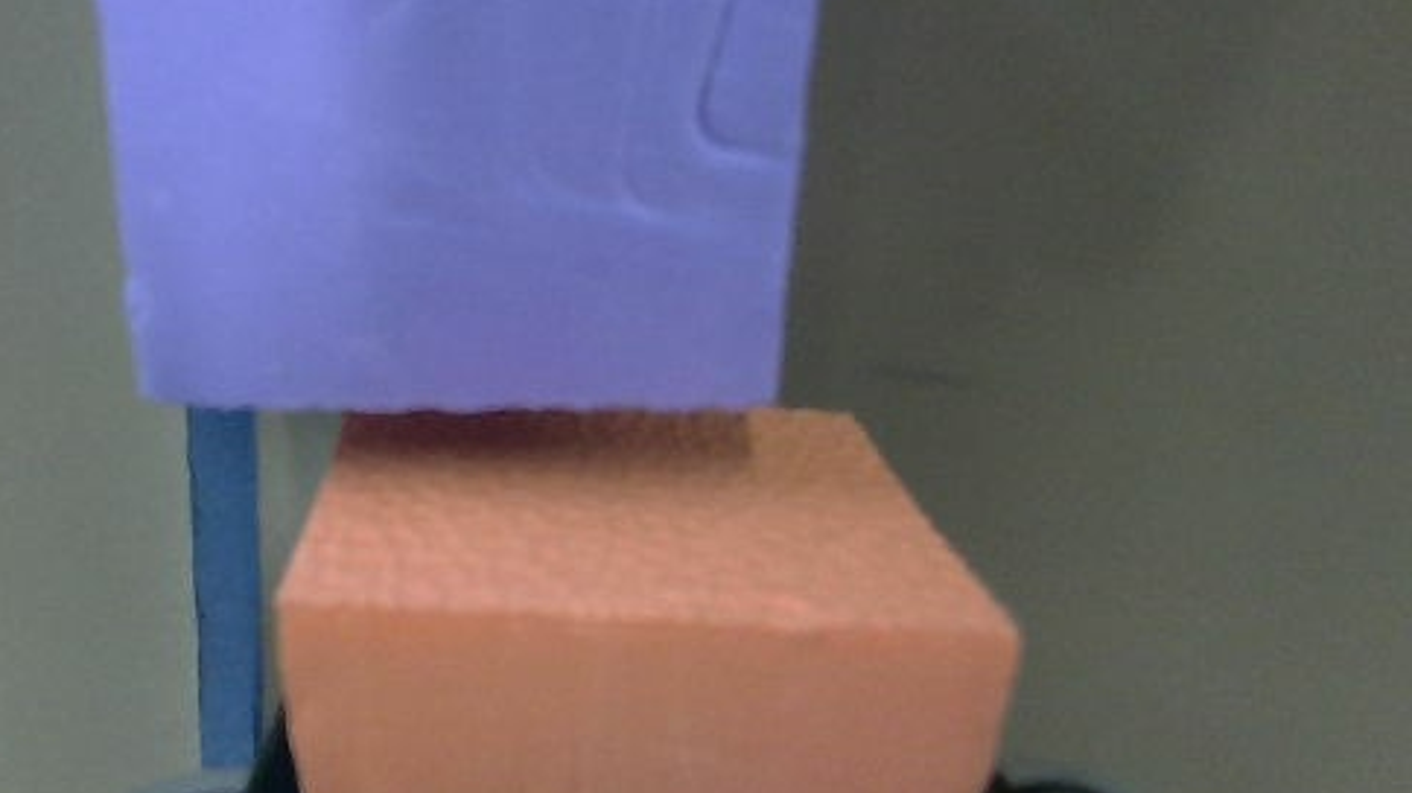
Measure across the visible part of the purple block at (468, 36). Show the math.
Physical size ≈ 5.9 cm
Opposite edges: (103, 36), (812, 36)
Size in the image = 812 - 103 = 709 px
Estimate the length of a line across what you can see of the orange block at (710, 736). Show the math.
Physical size ≈ 5.4 cm
Opposite edges: (293, 736), (996, 736)
Size in the image = 996 - 293 = 703 px
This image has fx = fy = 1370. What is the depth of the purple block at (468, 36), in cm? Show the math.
Depth = focal length · physical size / size in the image = 1370 · 5.9 / 709 = 11.4 cm
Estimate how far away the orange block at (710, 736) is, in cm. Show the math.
Depth = focal length · physical size / size in the image = 1370 · 5.4 / 703 = 10.5 cm
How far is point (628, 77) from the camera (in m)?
0.113
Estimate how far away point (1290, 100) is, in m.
0.173
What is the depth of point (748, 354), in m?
0.120
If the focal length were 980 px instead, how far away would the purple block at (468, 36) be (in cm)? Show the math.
Depth = focal length · physical size / size in the image = 980 · 5.9 / 709 = 8.2 cm
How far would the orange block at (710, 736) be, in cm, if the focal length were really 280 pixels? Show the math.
Depth = focal length · physical size / size in the image = 280 · 5.4 / 703 = 2.2 cm
